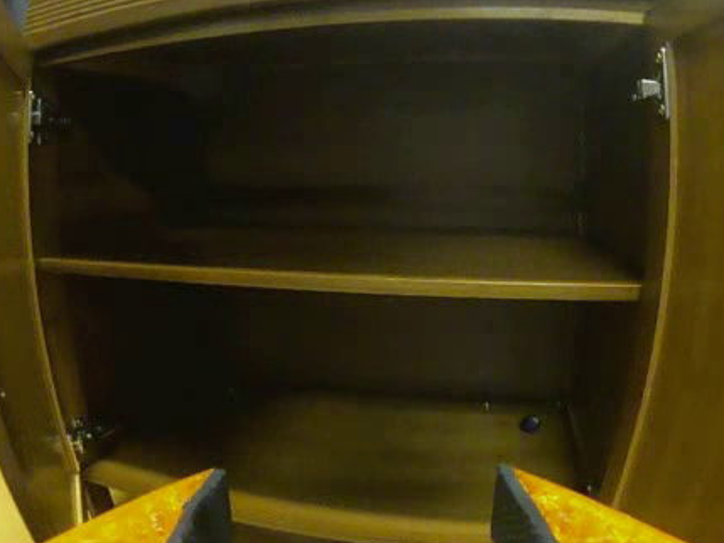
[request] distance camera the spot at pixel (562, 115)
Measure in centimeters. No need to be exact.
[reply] 62 centimeters.
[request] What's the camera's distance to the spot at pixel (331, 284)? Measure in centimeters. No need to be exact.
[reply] 37 centimeters.
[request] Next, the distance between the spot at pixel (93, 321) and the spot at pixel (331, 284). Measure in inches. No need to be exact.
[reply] 10 inches.
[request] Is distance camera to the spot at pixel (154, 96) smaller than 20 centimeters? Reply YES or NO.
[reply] NO.
